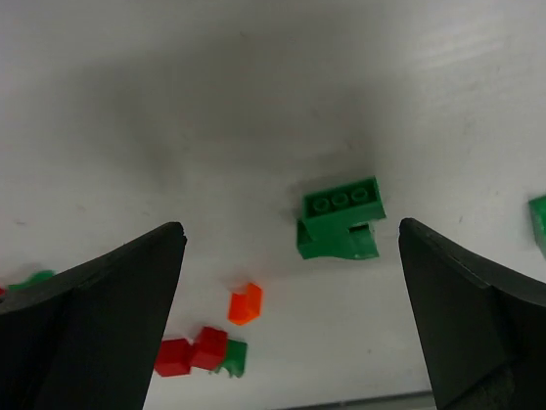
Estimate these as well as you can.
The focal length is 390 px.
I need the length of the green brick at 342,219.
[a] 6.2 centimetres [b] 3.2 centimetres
[b] 3.2 centimetres
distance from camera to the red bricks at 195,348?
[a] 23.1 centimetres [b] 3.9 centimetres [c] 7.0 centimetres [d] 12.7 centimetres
[a] 23.1 centimetres
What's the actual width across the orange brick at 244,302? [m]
0.016 metres
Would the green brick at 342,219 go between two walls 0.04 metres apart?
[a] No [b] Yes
[b] Yes
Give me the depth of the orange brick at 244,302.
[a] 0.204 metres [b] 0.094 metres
[a] 0.204 metres
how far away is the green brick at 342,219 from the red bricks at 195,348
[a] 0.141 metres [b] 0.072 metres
[a] 0.141 metres
